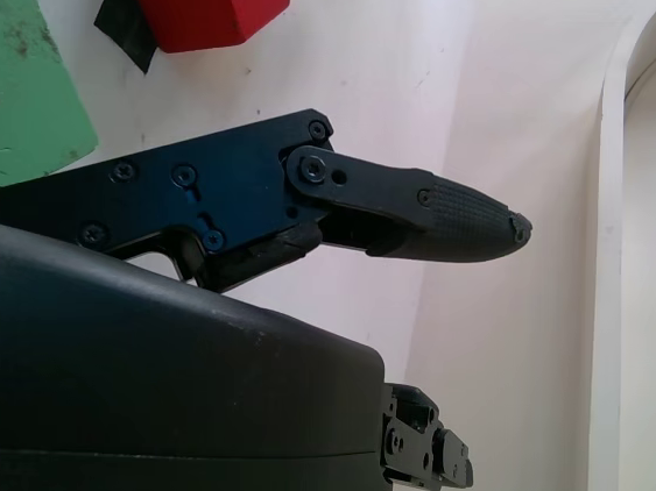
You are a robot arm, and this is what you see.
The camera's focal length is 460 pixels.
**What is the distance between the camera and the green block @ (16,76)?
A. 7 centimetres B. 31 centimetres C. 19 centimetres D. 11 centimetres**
D

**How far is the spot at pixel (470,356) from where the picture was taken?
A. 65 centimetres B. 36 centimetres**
A

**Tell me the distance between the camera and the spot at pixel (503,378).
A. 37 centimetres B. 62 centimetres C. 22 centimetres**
B

